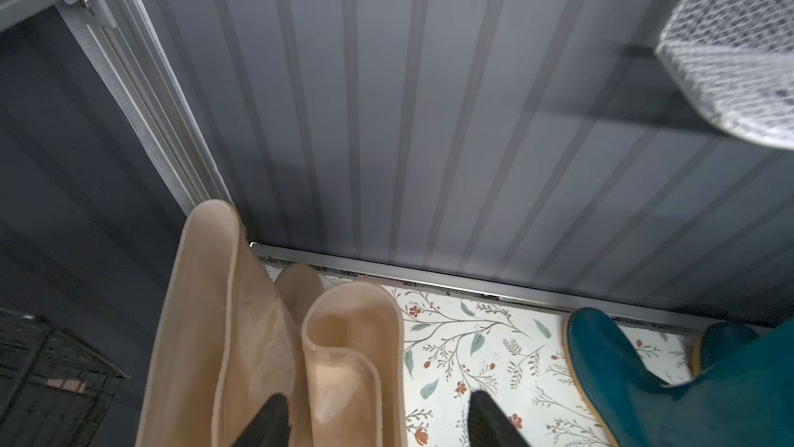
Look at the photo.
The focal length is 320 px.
hey, quick one: if someone slid the tall beige rubber boot near (x=227, y=353) over to the teal boot near (x=727, y=441), would it be getting closer to the camera or farther from it? -> Farther.
what move in the camera's directions, left/right, up/down and forward/back, gets the tall beige rubber boot near (x=227, y=353) to where the white basket near (x=746, y=50) is? Give it in cm. -> 30.8 cm to the right, 16.4 cm up, 3.1 cm forward.
Pretend the robot grabs the tall beige rubber boot near (x=227, y=353) and brings it to the teal boot near (x=727, y=441). Does the gripper carry it left or right in the frame? -> Right.
quick one: in the image, would the white basket near (x=746, y=50) go down or up to get to the teal boot near (x=727, y=441)? -> Down.
